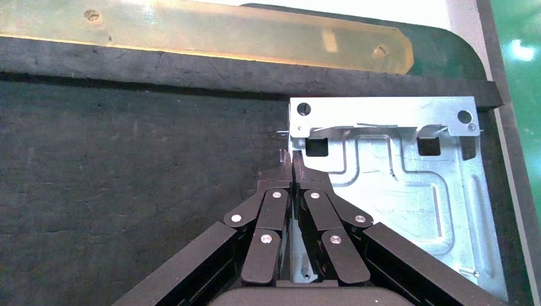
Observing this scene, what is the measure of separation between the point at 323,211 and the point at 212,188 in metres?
0.075

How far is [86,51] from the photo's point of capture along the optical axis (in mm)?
153

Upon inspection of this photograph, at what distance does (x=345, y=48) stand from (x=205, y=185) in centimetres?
13.5

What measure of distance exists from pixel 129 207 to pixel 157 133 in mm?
43

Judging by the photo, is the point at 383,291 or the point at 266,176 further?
the point at 266,176

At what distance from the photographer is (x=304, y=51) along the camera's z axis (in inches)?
7.45

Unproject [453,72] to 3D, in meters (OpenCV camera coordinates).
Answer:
(0.140, -0.065, 0.213)

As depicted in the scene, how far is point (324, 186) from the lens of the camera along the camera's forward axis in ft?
0.407

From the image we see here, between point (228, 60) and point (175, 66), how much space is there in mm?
31

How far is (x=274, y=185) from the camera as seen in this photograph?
126 mm

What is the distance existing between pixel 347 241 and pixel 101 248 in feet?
0.402

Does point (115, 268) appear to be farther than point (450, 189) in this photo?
No

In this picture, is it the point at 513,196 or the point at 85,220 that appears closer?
the point at 85,220

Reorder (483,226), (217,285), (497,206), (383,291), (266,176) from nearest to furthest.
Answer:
(383,291) → (217,285) → (266,176) → (483,226) → (497,206)

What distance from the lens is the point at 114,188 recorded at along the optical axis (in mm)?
146

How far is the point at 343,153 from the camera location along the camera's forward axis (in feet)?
0.549

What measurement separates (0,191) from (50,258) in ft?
0.136

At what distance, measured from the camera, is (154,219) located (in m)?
0.147

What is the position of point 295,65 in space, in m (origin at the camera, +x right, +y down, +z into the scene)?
(0.015, -0.058, 0.178)

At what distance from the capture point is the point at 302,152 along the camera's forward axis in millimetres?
163

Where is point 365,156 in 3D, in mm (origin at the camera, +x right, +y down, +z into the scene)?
(56, 0, 168)

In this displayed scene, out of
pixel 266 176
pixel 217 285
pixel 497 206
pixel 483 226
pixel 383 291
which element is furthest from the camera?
pixel 497 206

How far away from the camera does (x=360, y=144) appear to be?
0.169 m
